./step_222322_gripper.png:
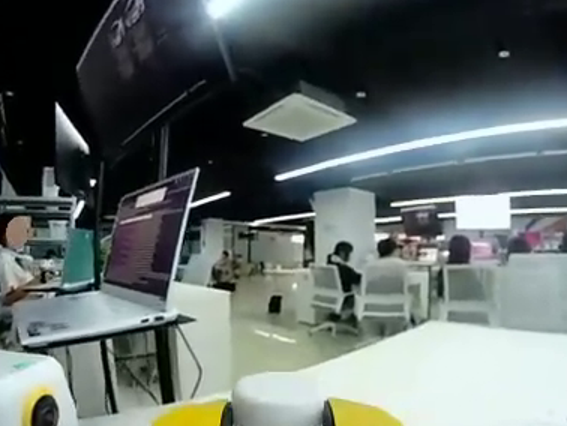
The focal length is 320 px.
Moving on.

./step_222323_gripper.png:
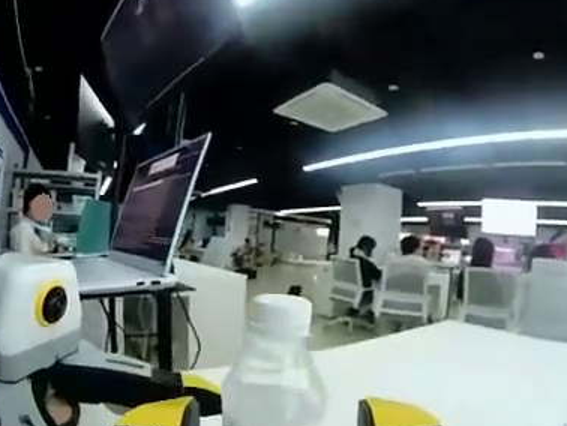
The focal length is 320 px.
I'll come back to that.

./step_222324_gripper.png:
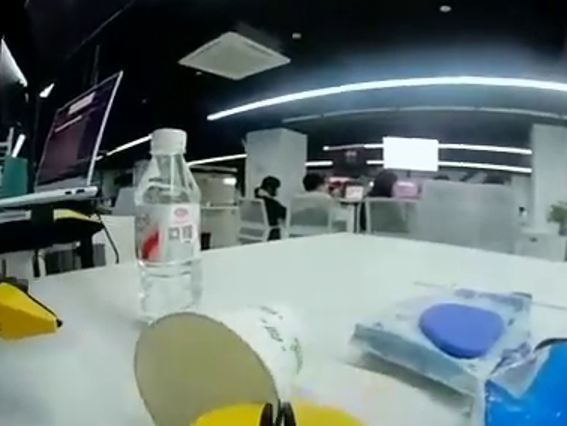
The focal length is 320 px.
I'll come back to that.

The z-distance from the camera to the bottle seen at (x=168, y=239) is 25 centimetres.
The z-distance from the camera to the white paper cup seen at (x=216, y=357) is 11 centimetres.
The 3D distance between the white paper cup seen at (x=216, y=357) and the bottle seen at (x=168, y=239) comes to 15 centimetres.
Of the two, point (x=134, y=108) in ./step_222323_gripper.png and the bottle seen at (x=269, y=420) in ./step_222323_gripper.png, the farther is point (x=134, y=108) in ./step_222323_gripper.png.
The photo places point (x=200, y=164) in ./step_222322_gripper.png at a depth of 520 centimetres.
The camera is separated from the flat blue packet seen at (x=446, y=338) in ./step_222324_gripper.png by 21 centimetres.
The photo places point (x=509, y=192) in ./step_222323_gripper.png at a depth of 399 centimetres.
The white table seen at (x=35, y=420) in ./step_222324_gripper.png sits 11 centimetres from the camera.
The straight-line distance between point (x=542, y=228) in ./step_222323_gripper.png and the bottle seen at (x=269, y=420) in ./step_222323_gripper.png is 538 centimetres.
